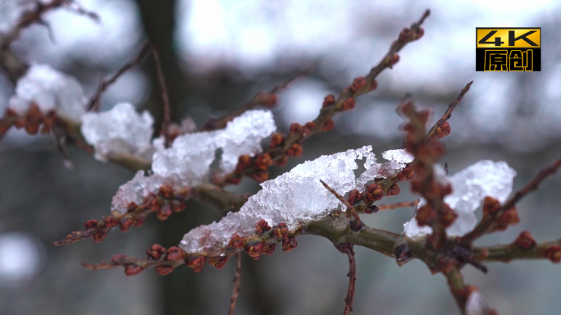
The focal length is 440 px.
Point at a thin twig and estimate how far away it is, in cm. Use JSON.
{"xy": [248, 105], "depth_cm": 13.9}
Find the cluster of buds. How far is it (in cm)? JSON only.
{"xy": [134, 215], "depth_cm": 11.5}
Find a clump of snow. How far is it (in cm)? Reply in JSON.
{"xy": [285, 200], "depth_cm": 11.0}
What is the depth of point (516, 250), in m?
0.08
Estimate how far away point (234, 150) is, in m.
0.14
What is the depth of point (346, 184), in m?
0.11
